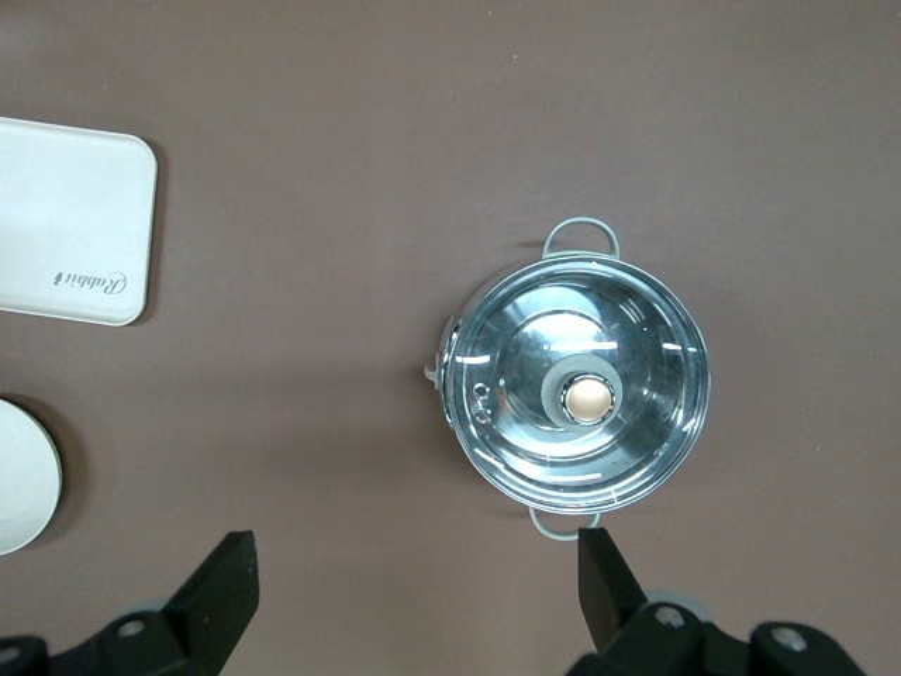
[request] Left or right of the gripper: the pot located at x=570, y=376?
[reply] right
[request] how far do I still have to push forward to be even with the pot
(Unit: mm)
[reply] 307
